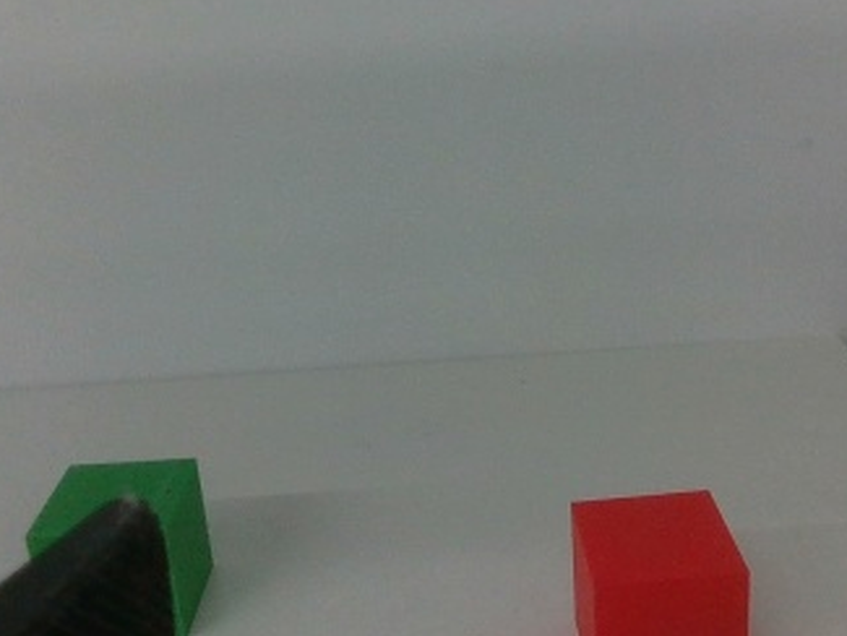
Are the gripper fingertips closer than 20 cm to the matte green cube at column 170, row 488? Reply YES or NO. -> NO
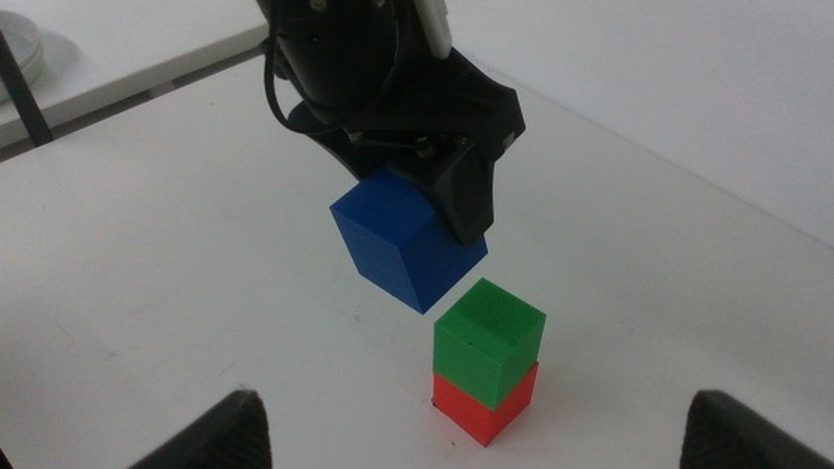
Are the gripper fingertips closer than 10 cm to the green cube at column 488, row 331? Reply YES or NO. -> NO
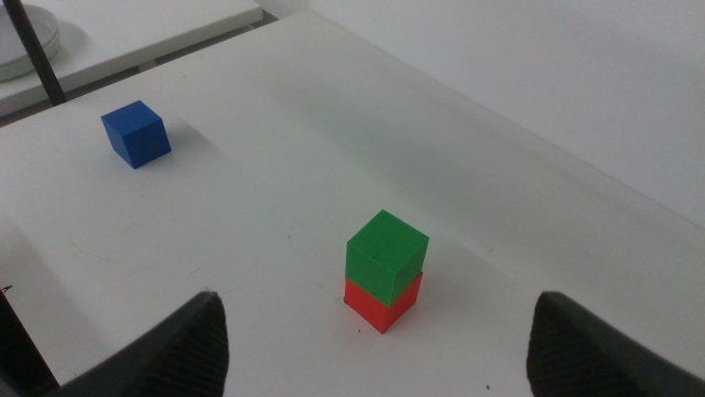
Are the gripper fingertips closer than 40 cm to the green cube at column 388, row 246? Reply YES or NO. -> YES
